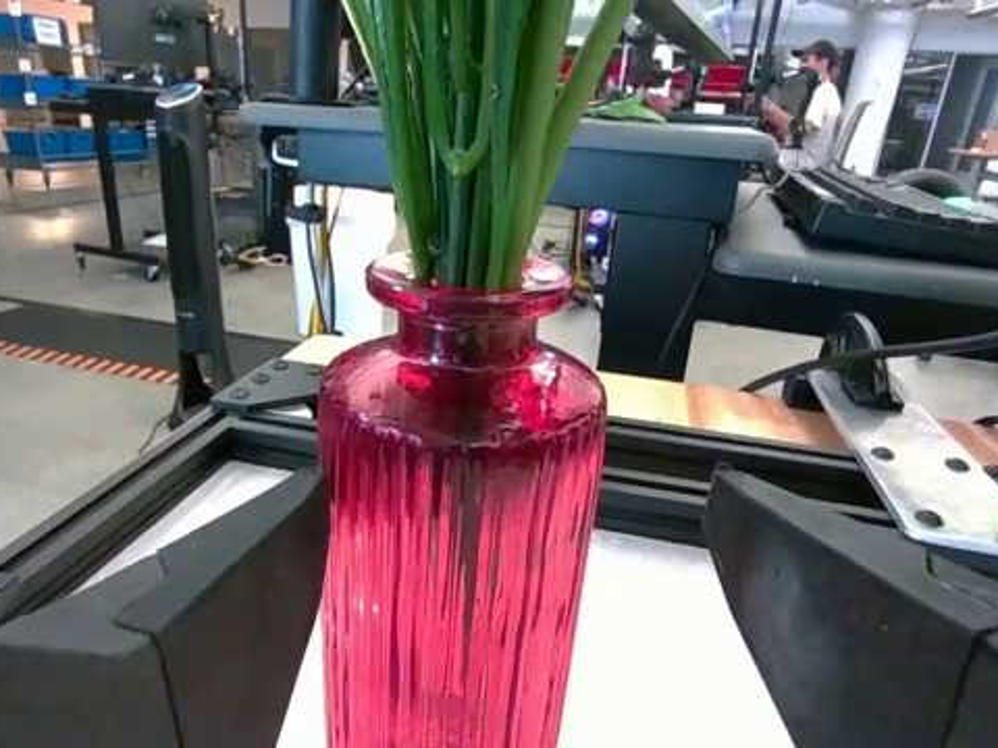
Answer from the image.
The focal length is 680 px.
**Question:** Lateral shift needed to align the end effector with the red vase?
**Answer:** 0.010 m to the left

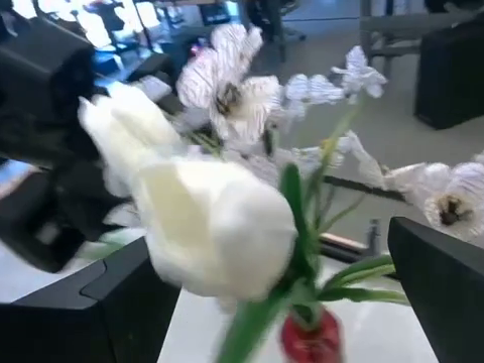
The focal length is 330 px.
**Question:** Lateral shift needed to align the end effector with the red vase?
a: 0.026 m to the left b: 0.026 m to the right
**Answer:** b

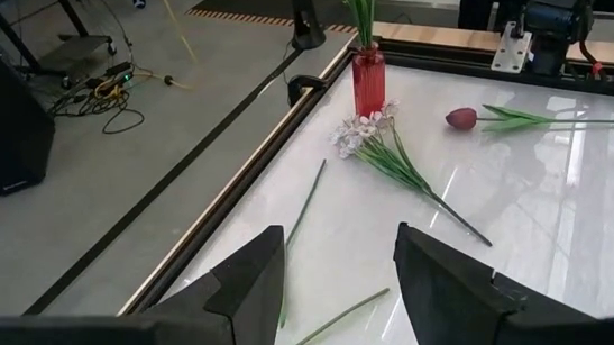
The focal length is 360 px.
**Question:** Lateral shift needed to align the end effector with the green stem at (370, 298)?
a: 0.062 m to the right b: 0.062 m to the left
**Answer:** a

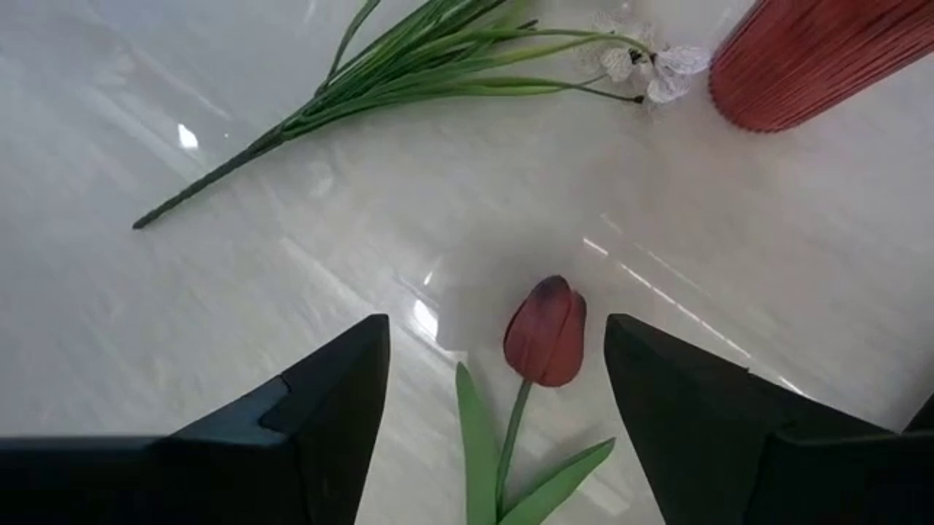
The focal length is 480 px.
**Question:** Lateral shift needed to align the end effector with the stem at (527, 384)?
**Answer:** 0.018 m to the right

